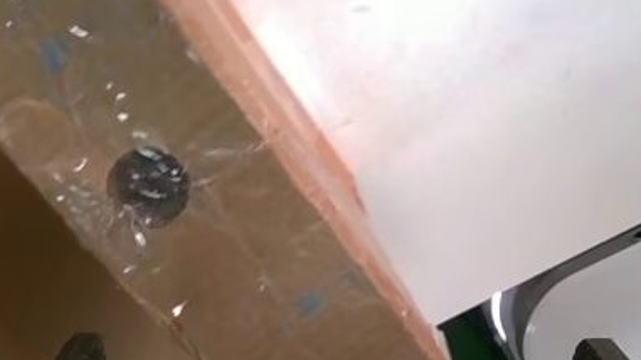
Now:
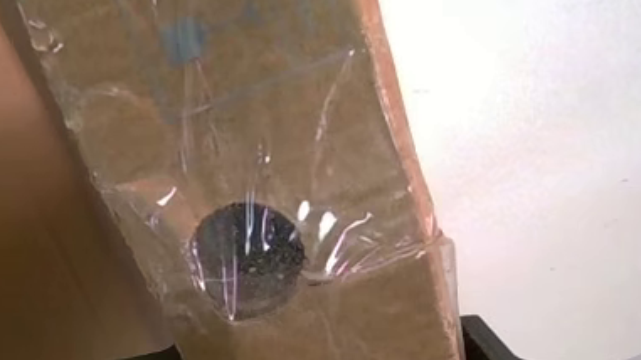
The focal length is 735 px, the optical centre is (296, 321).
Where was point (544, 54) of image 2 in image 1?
out of view
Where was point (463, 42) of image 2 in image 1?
out of view
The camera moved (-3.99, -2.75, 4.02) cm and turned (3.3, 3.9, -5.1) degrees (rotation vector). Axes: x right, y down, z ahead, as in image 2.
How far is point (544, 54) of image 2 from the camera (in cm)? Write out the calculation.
Match in image 1: out of view, so can't triangulate
Depth: about 35.9 cm
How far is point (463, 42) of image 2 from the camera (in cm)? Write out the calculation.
Match in image 1: out of view, so can't triangulate
Depth: about 35.3 cm
